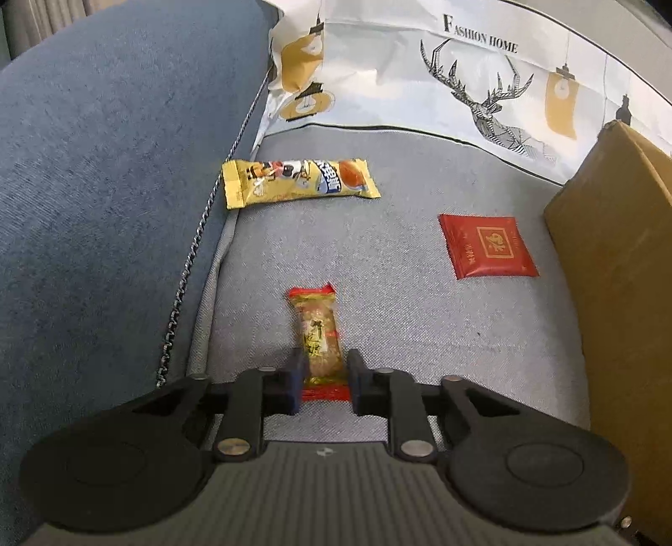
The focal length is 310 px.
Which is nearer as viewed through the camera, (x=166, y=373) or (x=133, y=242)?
(x=133, y=242)

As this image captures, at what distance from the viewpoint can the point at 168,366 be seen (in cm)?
13.9

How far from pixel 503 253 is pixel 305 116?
227mm

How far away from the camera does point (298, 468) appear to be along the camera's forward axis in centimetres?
5.3

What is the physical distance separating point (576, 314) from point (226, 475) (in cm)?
27.1

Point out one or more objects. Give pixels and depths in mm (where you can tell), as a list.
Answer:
- brown cardboard box [613,273]
- grey sofa seat [399,319]: 189 mm
- white printed cushion [461,71]: 329 mm
- yellow snack bar wrapper [300,182]: 207 mm
- small clear-wrapped pastry [317,335]
- flat red square packet [487,245]: 217 mm

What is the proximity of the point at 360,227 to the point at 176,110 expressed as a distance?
0.147m

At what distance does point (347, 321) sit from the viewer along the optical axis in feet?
0.615

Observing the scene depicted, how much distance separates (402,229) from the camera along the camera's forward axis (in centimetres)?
22.5

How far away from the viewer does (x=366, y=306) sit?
19.3 cm

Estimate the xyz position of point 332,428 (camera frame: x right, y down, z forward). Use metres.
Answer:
(0.003, 0.079, 0.156)

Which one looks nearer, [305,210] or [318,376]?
[318,376]

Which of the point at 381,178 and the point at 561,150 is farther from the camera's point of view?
the point at 561,150

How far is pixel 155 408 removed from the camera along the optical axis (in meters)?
0.071

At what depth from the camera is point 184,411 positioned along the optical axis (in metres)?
0.069

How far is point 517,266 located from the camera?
0.213 metres

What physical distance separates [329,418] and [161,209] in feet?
0.444

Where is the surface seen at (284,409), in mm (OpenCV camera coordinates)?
(-14, 42, 96)
